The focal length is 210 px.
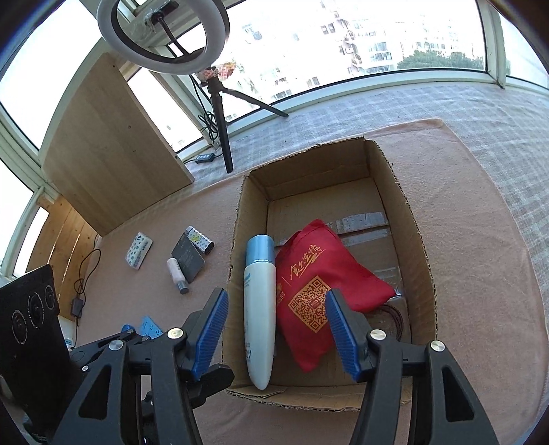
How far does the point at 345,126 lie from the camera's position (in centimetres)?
35.5

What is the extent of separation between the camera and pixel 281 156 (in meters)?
0.374

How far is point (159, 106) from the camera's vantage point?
17.54 inches

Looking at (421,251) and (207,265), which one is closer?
(421,251)

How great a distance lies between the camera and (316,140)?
363mm

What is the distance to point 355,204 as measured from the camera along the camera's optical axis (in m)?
0.249

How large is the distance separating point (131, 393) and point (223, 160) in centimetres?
47.2

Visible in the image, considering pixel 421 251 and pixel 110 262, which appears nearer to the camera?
pixel 421 251

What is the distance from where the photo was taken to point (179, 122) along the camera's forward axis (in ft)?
1.641

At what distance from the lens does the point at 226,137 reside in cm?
39.0

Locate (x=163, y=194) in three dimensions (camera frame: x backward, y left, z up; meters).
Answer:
(-0.499, 0.287, 0.077)

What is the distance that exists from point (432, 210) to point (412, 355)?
0.207 metres

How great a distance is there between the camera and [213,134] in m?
0.473

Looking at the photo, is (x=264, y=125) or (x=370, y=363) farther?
(x=264, y=125)

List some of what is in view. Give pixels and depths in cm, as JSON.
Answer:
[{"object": "cardboard box", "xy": [418, 240], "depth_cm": 13.8}, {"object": "red cloth bag", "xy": [320, 292], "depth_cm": 16.3}, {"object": "blue cap", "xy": [260, 250], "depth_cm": 20.2}, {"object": "tripod", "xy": [223, 130], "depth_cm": 38.2}]

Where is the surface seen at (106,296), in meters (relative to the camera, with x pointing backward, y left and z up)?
(-0.416, 0.457, -0.190)

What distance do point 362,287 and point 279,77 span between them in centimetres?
49.4

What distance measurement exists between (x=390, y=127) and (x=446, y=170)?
0.431ft
